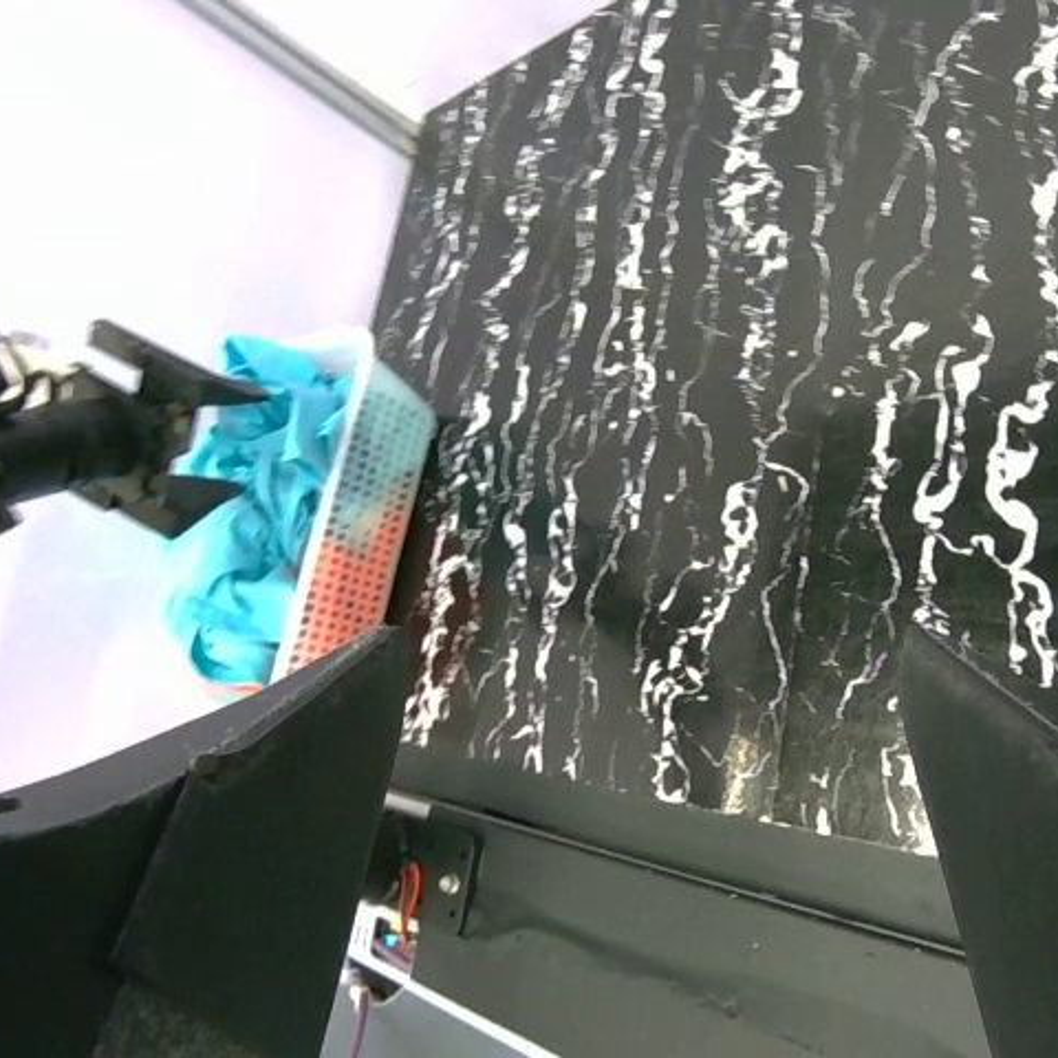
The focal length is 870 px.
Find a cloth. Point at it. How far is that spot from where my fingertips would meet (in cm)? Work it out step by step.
Where the fingertips would meet: at (648, 651), depth ≈ 14.9 cm
Cloth: at (236, 563), depth ≈ 70.5 cm
Ahead = object depth − fingertip depth = 70.5 − 14.9 = 55.6 cm
Right of the fingertips ≈ -34.5 cm
Down from the fingertips ≈ 0.1 cm
Total distance = √(ahead² + right² + down²) = √(55.6² + (-34.5)² + 0.1²) = 65.4 cm
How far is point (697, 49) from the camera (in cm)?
71.2
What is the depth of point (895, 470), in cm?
48.8
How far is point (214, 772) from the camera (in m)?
0.09
